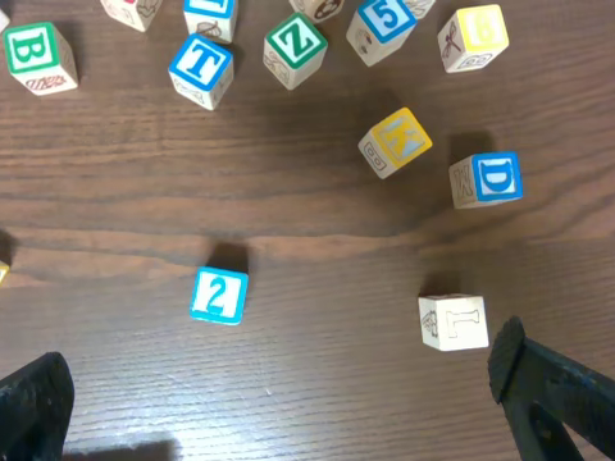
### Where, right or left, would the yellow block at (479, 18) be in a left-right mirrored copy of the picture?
left

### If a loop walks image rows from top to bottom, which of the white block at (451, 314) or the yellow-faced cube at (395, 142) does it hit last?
the white block

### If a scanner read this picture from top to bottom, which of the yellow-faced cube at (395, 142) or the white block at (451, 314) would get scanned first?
the yellow-faced cube

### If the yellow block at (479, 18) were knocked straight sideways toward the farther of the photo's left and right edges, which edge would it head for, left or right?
left

